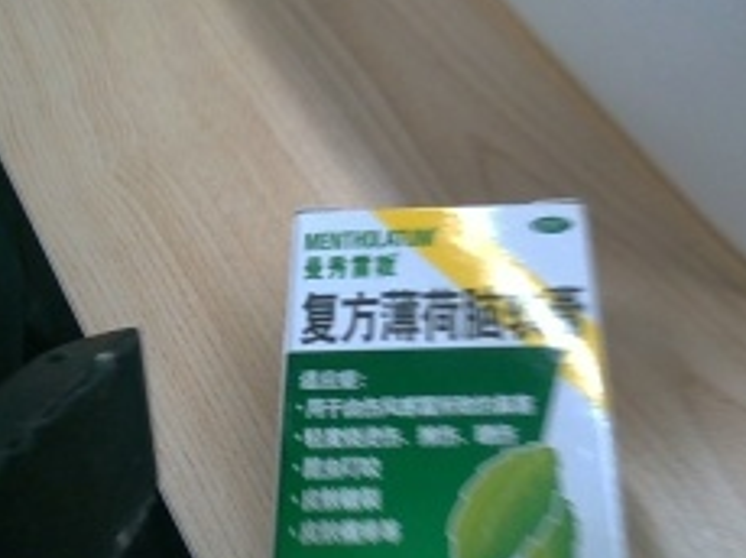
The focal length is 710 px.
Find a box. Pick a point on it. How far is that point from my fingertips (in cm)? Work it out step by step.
Where the fingertips would meet: pixel (473, 355), depth ≈ 11.2 cm
Box: pixel (449, 517), depth ≈ 9.4 cm
Forward = object depth - fingertip depth = 9.4 - 11.2 = -1.8 cm
Right of the fingertips ≈ -0.5 cm
Down from the fingertips ≈ 2.1 cm
Distance = sqrt(forward^2 + right^2 + down^2) = sqrt((-1.8)^2 + (-0.5)^2 + 2.1^2) = 2.8 cm
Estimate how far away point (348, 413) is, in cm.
10.0
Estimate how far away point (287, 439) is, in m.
0.100
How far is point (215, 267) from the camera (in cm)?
16.3
